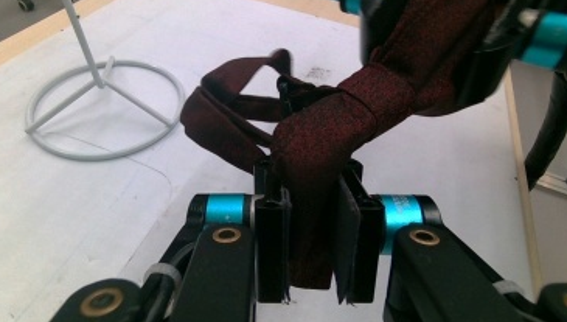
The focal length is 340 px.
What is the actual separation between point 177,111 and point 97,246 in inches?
5.44

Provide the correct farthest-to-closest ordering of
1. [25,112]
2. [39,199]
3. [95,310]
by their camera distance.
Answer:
[25,112] > [39,199] > [95,310]

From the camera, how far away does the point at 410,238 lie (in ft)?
0.22

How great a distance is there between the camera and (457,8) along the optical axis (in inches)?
3.42

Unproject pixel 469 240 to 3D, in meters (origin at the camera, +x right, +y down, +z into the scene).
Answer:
(0.144, 0.061, 0.263)

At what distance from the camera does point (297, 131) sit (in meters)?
0.09

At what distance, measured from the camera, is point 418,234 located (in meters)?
0.07

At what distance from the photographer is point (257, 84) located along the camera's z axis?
358 millimetres

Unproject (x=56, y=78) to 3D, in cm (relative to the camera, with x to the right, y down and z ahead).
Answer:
(-22.0, -8.0, 31.9)

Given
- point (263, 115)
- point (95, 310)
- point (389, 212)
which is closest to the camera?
point (95, 310)

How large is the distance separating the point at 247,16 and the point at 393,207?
0.43 metres

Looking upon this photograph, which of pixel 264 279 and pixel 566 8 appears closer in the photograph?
pixel 264 279

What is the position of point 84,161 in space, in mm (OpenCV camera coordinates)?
(-161, 0, 267)

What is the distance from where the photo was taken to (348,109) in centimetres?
8.8

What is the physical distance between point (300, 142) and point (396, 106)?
28 millimetres

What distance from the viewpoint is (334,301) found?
21.9 centimetres

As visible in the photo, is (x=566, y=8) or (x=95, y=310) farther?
(x=566, y=8)

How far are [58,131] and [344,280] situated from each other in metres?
0.29

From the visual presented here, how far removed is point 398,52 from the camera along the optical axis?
0.300 ft

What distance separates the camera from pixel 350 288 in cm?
8.0

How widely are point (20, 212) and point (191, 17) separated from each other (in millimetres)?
305

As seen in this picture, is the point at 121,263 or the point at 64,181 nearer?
the point at 121,263

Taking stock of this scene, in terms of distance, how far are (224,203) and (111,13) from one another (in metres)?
0.43
